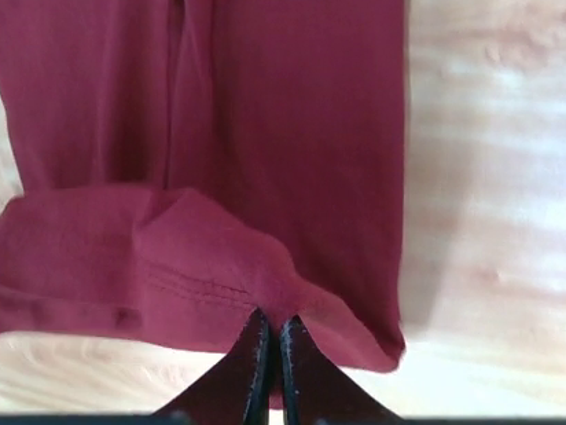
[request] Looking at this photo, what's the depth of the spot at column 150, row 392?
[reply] That's 33.6 cm.
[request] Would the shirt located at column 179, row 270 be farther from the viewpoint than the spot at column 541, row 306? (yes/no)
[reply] no
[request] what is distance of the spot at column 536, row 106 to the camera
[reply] 22.5 cm or so.
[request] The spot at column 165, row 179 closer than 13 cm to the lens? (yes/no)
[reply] no
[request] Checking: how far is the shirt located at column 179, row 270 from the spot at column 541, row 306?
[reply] They're about 17.1 cm apart.
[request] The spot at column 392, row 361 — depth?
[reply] 26.0 cm from the camera.
